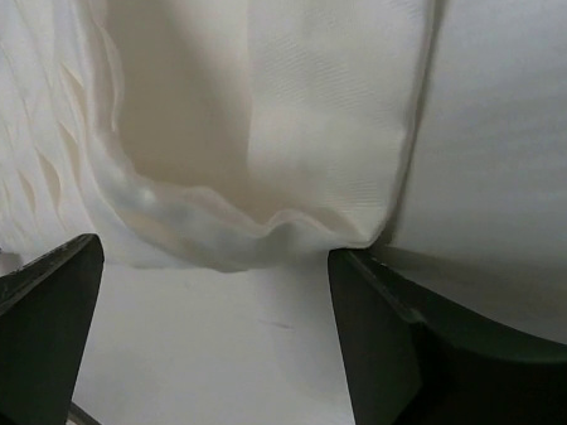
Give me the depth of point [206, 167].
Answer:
0.170 m
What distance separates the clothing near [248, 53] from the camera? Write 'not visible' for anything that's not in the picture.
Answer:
0.152 m
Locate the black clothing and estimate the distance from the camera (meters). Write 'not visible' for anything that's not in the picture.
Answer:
not visible
